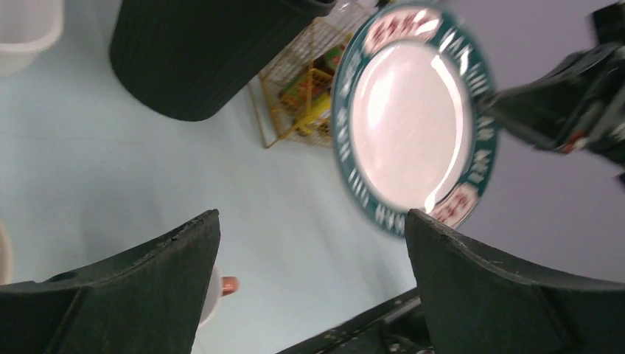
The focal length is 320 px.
the spot at pixel x=491, y=237 minus the spot at pixel x=165, y=335 depth: 71.8 cm.
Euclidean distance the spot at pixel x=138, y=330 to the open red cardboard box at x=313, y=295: Not in the image.
the spot at pixel x=384, y=33–the spot at pixel x=113, y=313 distance: 24.2 cm.
plate pixel: x=409, y=117
